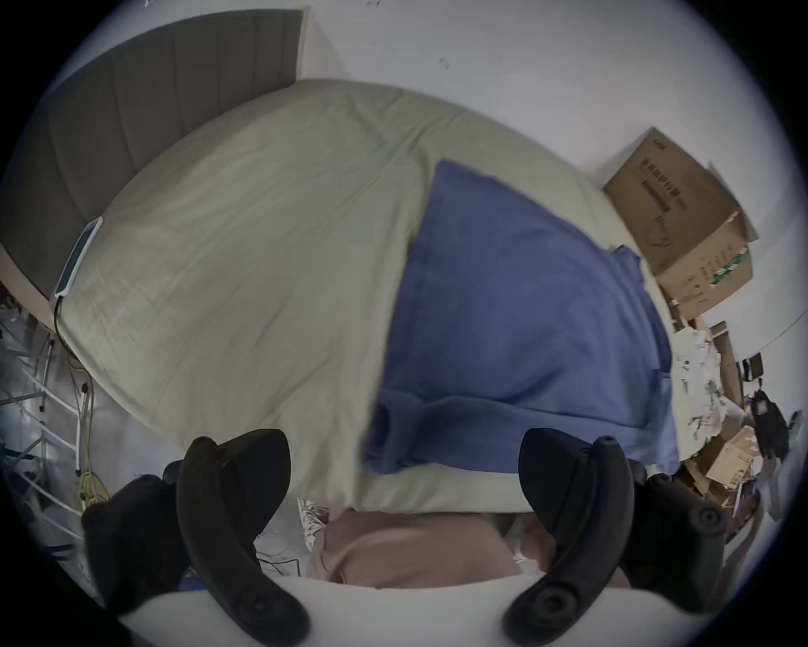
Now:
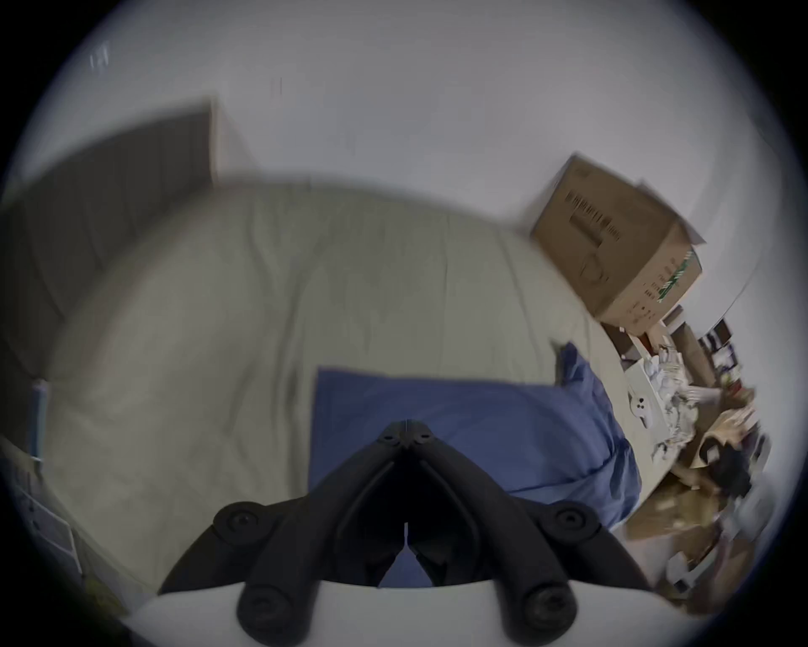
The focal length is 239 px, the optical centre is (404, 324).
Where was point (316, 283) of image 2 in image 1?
[426, 144]
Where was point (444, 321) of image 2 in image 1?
[538, 203]
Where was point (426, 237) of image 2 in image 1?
[516, 150]
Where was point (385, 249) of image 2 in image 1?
[483, 144]
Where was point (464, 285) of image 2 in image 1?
[552, 191]
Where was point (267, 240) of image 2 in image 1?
[372, 113]
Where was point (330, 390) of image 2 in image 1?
[446, 206]
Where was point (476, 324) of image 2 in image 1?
[564, 218]
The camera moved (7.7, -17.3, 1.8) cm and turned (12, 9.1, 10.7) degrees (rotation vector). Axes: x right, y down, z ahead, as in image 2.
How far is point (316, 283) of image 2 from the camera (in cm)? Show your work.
Same point in image 1: (426, 144)
Lens distortion: too large to triangulate
Depth: about 39.6 cm
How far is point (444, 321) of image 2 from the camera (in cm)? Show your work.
Same point in image 1: (538, 203)
Lens distortion: too large to triangulate
Depth: about 42.4 cm
